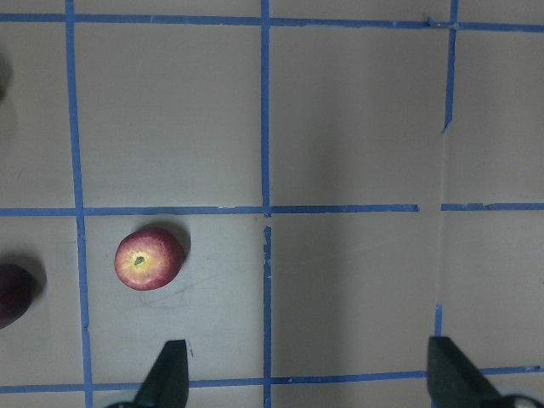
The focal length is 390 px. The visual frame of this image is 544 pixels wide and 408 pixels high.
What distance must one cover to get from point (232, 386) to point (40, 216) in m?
0.337

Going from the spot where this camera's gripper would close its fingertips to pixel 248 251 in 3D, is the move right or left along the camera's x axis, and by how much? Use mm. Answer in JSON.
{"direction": "left", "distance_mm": 46}

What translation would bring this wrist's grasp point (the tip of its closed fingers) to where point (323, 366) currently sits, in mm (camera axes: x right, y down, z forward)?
(55, 165, 384)

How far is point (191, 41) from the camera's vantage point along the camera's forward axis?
1.601 feet

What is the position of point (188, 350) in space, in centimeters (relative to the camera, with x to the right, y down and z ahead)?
(-11.6, 19.5, 53.0)

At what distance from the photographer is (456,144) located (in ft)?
1.720

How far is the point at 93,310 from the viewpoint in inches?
20.36

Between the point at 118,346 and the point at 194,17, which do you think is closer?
the point at 194,17

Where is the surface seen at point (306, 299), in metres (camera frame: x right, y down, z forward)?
(0.043, 0.127, 0.533)

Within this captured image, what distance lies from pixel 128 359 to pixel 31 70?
38.8 centimetres

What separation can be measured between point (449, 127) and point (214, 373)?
45.6cm

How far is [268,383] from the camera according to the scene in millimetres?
542

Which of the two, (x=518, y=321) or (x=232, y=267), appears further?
(x=518, y=321)

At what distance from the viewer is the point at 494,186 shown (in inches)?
21.01

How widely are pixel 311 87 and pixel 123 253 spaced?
0.306 metres

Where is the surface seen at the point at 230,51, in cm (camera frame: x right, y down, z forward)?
(-5.4, -19.3, 49.2)

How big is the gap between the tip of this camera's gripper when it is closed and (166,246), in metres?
0.330

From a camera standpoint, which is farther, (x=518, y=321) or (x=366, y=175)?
(x=518, y=321)

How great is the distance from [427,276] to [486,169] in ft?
0.540

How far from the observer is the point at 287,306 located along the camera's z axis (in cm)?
53.3

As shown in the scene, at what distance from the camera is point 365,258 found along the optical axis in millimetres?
532

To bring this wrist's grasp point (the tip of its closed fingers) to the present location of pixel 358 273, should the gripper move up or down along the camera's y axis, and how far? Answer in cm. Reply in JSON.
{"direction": "down", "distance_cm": 3.4}

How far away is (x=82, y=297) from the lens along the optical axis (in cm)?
51.4

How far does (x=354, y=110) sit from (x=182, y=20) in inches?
9.52

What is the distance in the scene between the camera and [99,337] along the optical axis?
0.521 meters
